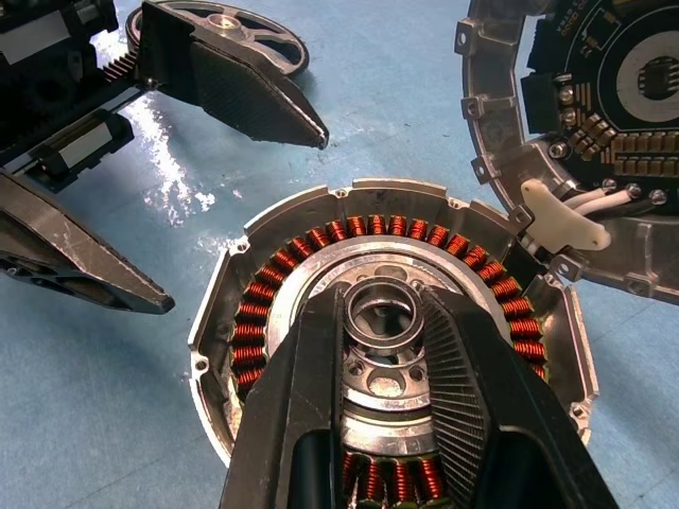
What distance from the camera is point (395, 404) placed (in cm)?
9.3

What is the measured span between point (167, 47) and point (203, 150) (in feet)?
0.204

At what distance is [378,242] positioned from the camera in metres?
0.124

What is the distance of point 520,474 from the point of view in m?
0.060

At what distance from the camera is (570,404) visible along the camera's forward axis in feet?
0.309

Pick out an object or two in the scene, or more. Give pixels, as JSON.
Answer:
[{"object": "small metal ring", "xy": [382, 309]}, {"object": "spoked rotor", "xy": [228, 27]}]

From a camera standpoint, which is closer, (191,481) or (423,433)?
(423,433)

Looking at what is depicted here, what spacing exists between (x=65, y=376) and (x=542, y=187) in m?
0.151

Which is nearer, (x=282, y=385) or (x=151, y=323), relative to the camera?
(x=282, y=385)

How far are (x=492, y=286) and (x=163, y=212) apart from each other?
0.131 metres

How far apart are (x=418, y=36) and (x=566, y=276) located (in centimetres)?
20.1

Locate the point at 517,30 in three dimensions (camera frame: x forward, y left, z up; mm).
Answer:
(97, -42, 52)

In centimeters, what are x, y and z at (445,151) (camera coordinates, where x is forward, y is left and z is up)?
(19.2, -5.0, 4.7)

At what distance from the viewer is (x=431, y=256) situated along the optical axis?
4.74 inches

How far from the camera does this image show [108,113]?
13.9 cm

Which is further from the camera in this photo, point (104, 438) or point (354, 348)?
point (104, 438)

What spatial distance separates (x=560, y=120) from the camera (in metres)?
0.100

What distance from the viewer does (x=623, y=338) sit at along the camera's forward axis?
0.136 meters
